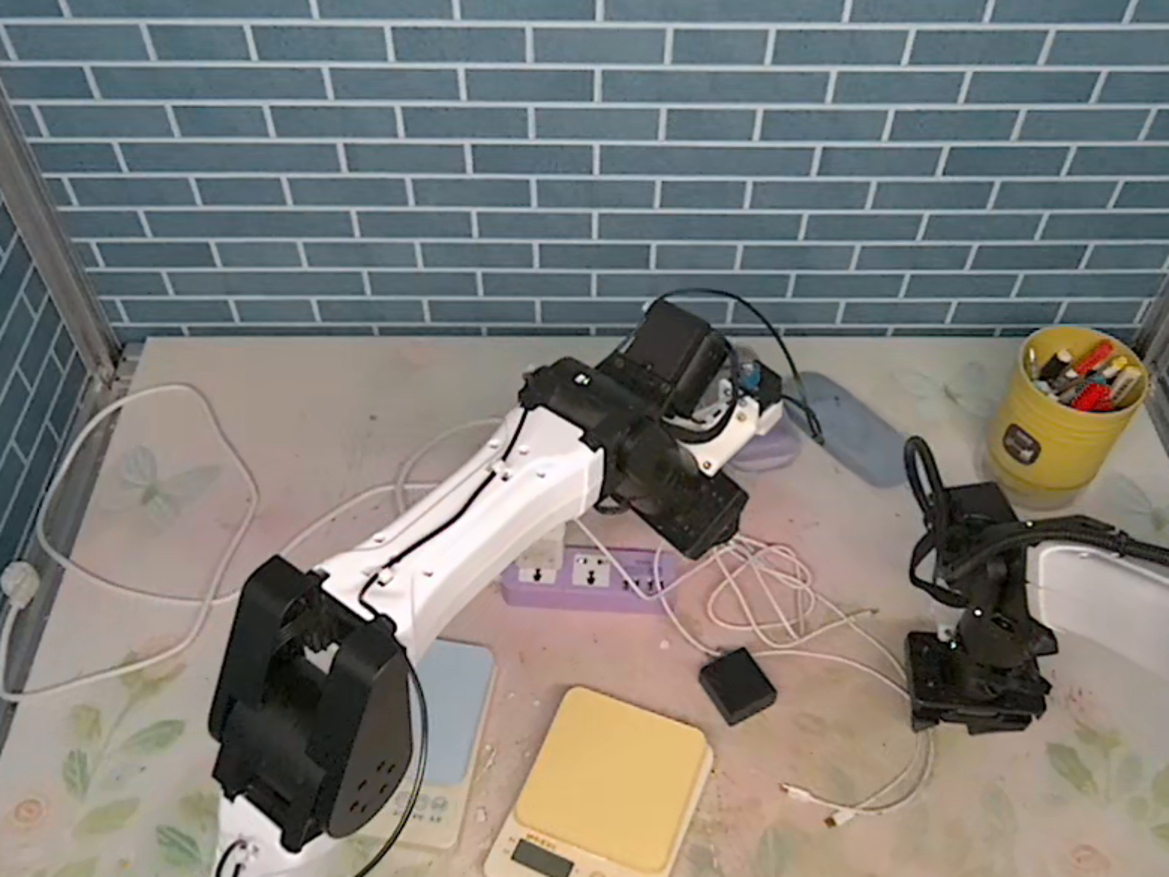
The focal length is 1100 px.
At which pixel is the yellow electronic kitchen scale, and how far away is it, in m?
(591, 837), 0.862 m
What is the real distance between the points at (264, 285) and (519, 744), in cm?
58.0
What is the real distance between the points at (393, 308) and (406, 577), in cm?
71.5
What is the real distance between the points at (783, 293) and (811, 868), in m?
0.617
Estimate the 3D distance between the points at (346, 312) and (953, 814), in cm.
80.7
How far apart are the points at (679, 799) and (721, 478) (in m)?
0.268
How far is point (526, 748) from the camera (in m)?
0.933
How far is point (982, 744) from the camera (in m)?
0.933
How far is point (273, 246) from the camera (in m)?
1.165
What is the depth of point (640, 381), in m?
0.723
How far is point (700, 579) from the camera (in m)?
1.033
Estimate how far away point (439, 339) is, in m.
1.279
